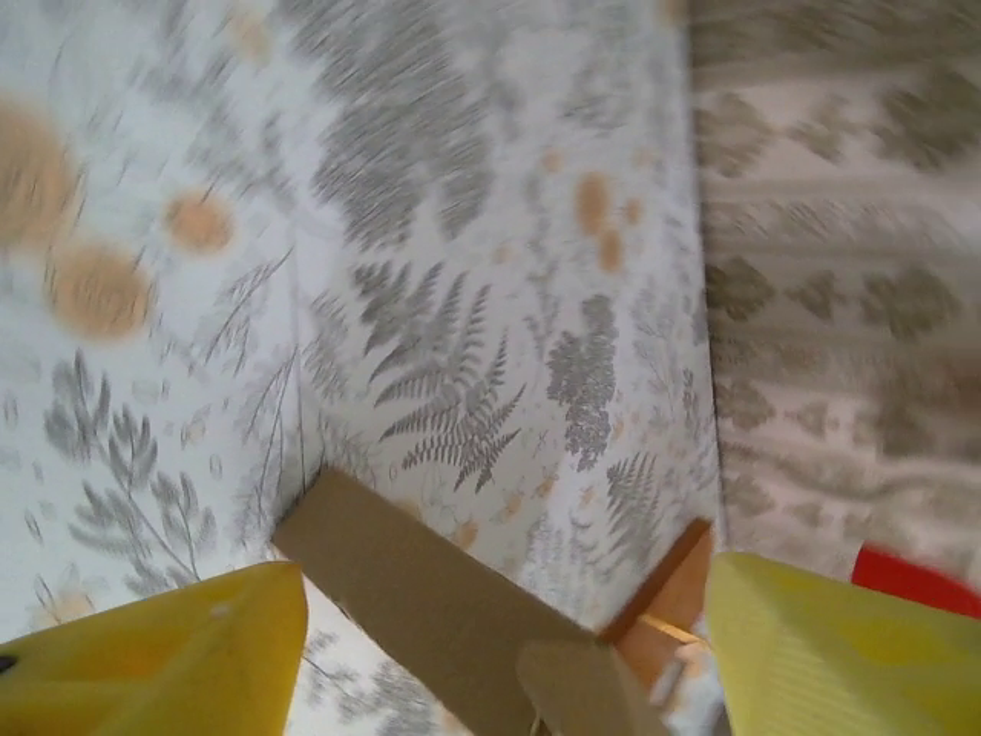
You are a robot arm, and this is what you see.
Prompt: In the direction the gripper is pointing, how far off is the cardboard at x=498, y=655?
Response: 5.5cm

